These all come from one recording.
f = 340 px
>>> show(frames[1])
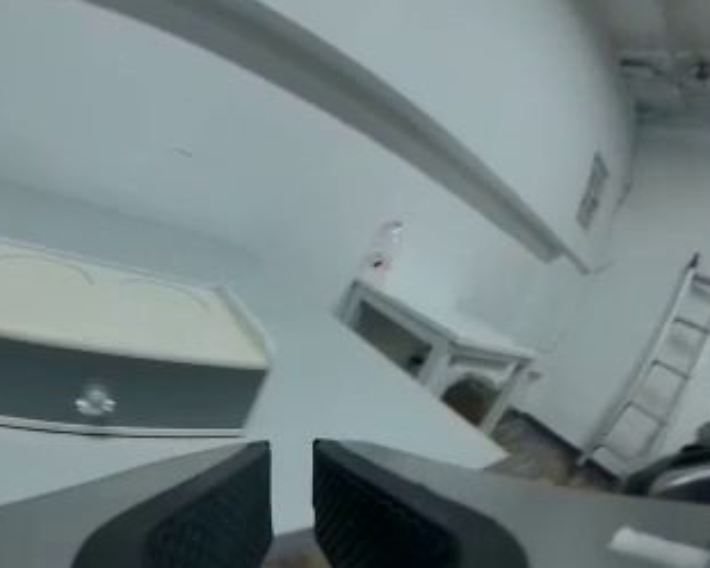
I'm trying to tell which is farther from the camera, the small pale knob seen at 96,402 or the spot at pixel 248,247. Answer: spot at pixel 248,247
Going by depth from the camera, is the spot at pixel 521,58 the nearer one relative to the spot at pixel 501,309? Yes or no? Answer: yes
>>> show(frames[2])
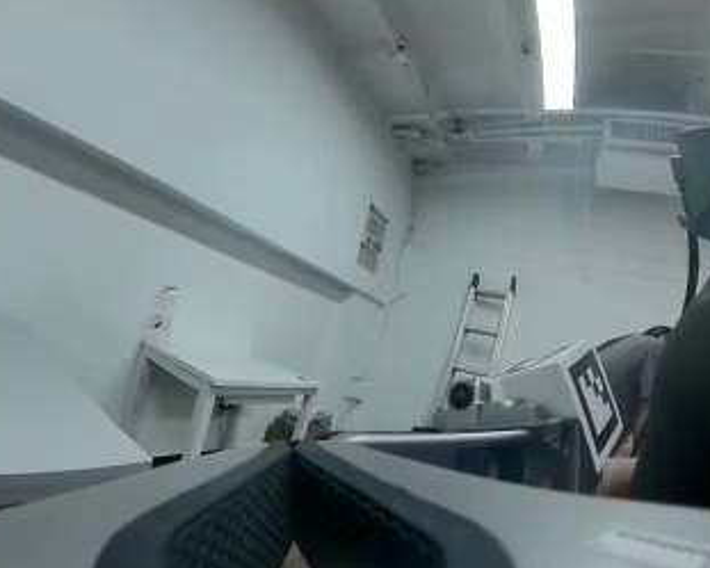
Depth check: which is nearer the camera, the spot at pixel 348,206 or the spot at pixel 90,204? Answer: spot at pixel 90,204
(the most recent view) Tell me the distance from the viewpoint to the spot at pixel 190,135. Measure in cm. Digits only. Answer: 133.1
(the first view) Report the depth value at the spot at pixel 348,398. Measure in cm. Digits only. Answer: 39.1
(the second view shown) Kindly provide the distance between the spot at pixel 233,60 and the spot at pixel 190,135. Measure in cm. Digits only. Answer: 50.4
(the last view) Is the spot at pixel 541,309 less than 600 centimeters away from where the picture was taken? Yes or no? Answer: yes
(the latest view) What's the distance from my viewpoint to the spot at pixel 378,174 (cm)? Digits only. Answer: 288.3
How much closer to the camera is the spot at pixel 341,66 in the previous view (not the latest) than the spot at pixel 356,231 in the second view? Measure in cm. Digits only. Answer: 159.4
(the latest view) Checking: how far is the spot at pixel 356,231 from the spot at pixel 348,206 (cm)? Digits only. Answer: 23.5
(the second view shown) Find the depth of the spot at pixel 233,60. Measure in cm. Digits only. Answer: 146.7
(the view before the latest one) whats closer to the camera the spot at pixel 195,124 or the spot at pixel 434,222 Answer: spot at pixel 195,124
